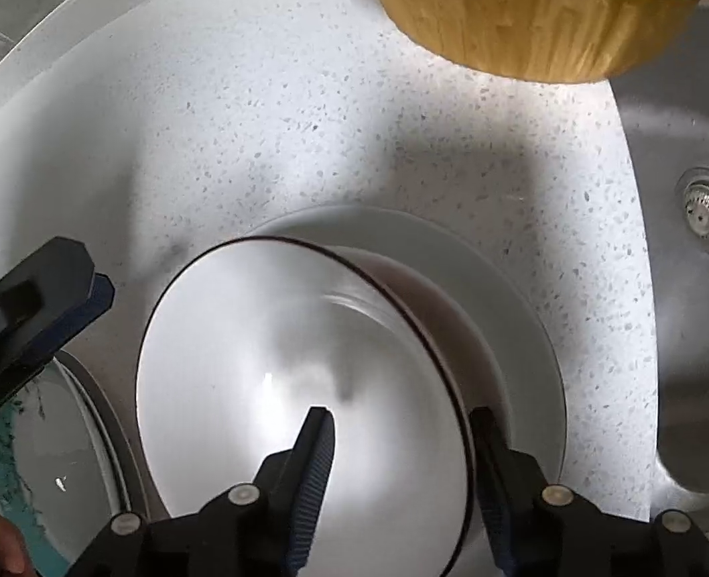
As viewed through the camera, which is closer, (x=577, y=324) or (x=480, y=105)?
(x=577, y=324)

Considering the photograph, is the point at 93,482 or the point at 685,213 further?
the point at 685,213

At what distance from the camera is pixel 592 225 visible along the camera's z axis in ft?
0.564

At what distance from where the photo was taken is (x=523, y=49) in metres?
0.163

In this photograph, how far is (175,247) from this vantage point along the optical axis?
0.782 ft

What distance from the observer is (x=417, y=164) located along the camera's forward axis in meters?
0.202

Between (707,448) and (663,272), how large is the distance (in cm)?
20.2

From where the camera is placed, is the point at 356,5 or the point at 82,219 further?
the point at 82,219

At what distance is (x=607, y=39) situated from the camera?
0.454 ft

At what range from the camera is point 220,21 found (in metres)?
0.270

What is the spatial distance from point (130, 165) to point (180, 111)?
0.055 meters

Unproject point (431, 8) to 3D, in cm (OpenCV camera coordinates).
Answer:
(3.3, -13.5, 16.1)

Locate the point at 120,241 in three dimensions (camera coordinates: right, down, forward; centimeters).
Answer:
(-16.6, -3.5, 25.5)

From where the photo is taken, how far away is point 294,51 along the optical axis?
9.44 inches

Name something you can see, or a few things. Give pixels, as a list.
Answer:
- white plate [531, 345]

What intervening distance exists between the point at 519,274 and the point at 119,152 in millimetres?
297

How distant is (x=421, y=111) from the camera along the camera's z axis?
8.11 inches

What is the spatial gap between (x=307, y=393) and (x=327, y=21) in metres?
0.237
